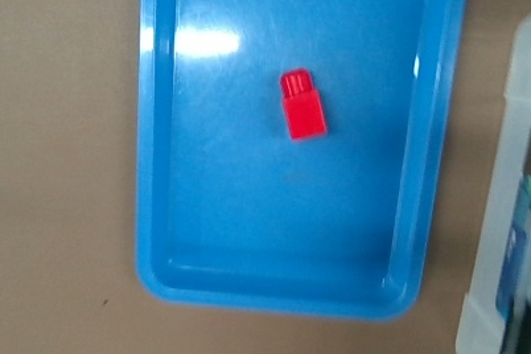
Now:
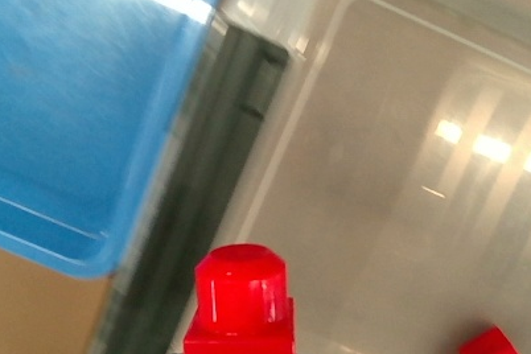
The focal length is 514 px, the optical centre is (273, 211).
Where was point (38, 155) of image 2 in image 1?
[319, 234]
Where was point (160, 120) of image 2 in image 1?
[420, 178]
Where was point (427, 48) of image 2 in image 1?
out of view
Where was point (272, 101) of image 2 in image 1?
out of view
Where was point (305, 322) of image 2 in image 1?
out of view
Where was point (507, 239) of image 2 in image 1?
out of view
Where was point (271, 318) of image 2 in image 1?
moved
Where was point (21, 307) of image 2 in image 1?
out of view
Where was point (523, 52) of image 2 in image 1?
out of view
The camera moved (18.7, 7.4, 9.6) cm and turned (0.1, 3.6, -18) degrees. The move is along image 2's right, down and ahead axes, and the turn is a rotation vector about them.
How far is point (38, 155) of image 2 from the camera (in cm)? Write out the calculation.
Match in image 1: (319, 234)
Lens distortion: small
Without the rotation = (319, 234) rotated by (-0.1, -3.6, 18) degrees = (278, 243)
Parallax in x = 278 − 38 = 240 px
Pixels from centre = 278 − 273 = 5 px
Depth = (focal length × move right − pixels from centre × move ahead) ÷ parallax = (514 × 18.7 − 5 × 9.6) ÷ 240 = (9611.8 − 48) ÷ 240 = 9563.8 ÷ 240 = 39.8 cm
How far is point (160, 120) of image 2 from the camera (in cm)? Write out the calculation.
Match in image 1: (420, 178)
Lens distortion: small
Without the rotation = (420, 178) rotated by (-0.1, -3.6, 18) degrees = (389, 221)
Parallax in x = 389 − 160 = 229 px
Pixels from centre = 389 − 273 = 116 px
Depth = (focal length × move right − pixels from centre × move ahead) ÷ parallax = (514 × 18.7 − 116 × 9.6) ÷ 229 = (9611.8 − 1113.6) ÷ 229 = 8498.2 ÷ 229 = 37.1 cm
